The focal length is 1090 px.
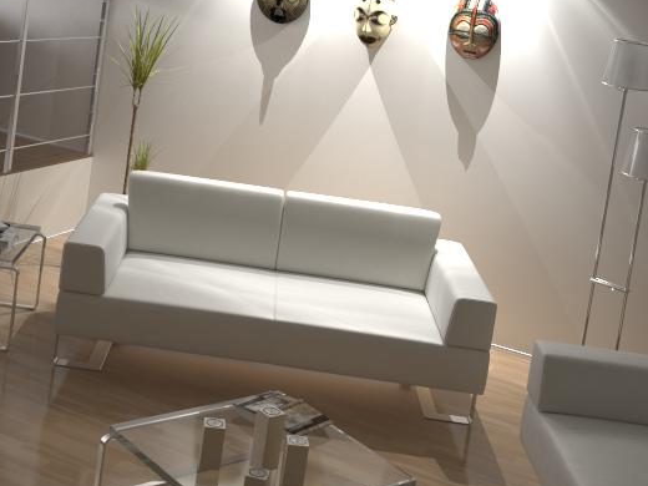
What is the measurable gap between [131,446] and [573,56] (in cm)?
296

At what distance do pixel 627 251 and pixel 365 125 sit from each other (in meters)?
1.44

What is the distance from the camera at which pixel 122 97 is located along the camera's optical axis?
6.42 metres

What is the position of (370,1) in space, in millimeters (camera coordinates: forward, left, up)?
(5585, -250, 1241)

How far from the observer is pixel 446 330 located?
459 cm

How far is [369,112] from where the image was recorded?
5.84 meters

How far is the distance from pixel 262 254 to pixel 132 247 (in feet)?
1.96

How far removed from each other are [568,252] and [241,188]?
168cm

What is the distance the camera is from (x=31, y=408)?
14.2 ft

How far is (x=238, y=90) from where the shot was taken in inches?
241

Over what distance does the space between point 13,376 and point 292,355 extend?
1.14 meters

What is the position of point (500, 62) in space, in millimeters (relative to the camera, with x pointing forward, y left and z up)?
(5512, -893, 903)

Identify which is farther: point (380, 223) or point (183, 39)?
point (183, 39)

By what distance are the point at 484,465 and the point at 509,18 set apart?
7.20 ft

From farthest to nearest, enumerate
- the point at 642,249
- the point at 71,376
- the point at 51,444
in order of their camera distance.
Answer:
the point at 642,249
the point at 71,376
the point at 51,444

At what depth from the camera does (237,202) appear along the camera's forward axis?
509cm

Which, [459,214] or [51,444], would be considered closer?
[51,444]

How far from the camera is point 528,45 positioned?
5439 millimetres

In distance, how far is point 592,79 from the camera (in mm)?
5359

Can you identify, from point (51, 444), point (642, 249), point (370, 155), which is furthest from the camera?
point (370, 155)

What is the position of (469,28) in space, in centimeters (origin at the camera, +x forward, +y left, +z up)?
(547, -74, 108)

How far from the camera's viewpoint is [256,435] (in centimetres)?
361

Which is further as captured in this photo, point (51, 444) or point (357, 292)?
point (357, 292)
